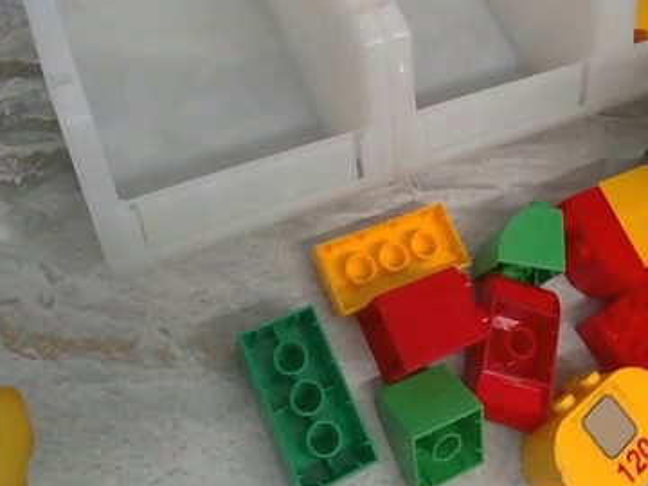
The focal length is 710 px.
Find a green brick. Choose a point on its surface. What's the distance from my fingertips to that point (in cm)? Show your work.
Where the fingertips would meet: at (378, 425), depth ≈ 9.3 cm
Green brick: at (321, 441), depth ≈ 26.4 cm
Forward = object depth - fingertip depth = 26.4 - 9.3 = 17.1 cm
Right of the fingertips ≈ -1.9 cm
Down from the fingertips ≈ 7.1 cm
Distance = √(forward² + right² + down²) = √(17.1² + (-1.9)² + 7.1²) = 18.6 cm
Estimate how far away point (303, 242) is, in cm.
31.2
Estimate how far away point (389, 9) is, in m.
0.276
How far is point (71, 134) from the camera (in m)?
0.233
